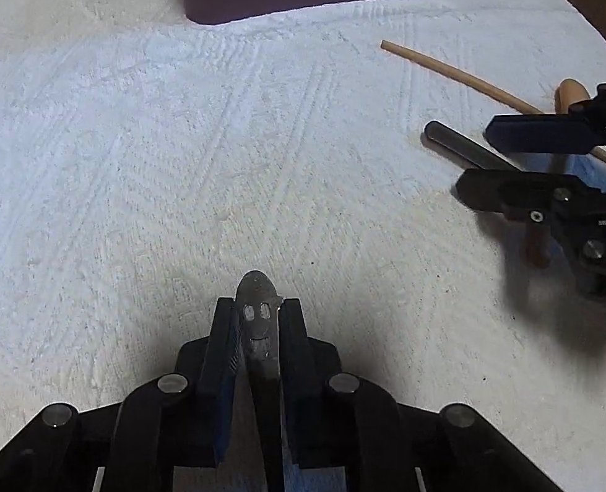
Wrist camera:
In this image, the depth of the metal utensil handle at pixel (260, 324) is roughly 12.0 centimeters.
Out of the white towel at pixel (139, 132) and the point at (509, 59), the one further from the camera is the point at (509, 59).
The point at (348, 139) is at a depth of 16.0 centimeters.
